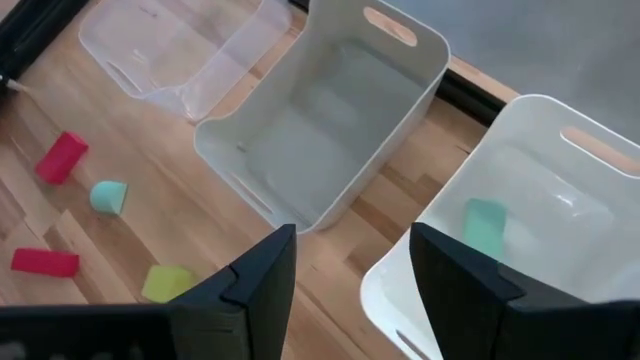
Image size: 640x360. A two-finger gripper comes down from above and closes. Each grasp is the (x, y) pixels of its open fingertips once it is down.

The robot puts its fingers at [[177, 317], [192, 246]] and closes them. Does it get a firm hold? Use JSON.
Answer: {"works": true}

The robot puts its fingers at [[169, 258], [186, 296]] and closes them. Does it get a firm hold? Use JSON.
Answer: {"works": true}

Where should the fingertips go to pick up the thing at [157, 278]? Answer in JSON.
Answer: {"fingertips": [[173, 307], [174, 254]]}

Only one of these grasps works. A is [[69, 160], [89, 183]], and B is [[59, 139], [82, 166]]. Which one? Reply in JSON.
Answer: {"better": "B", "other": "finger_hits_object"}

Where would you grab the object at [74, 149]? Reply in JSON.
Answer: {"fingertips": [[53, 139], [81, 175]]}

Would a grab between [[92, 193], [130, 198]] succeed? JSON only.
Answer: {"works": true}

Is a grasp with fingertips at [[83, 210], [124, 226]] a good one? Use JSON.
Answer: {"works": false, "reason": "slips"}

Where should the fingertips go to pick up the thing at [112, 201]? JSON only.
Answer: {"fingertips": [[87, 200], [132, 206]]}

